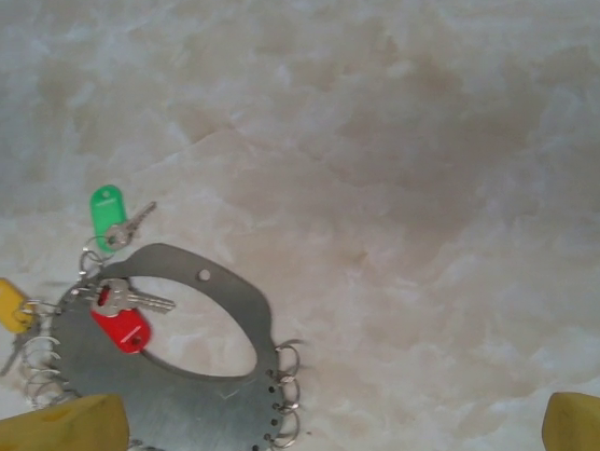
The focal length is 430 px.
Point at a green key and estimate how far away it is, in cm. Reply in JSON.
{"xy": [109, 212], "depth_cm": 29.3}
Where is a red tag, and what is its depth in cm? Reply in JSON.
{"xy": [128, 329], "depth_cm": 27.1}
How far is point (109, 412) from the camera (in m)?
0.088
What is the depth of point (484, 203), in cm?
25.6
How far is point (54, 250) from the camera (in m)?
0.296
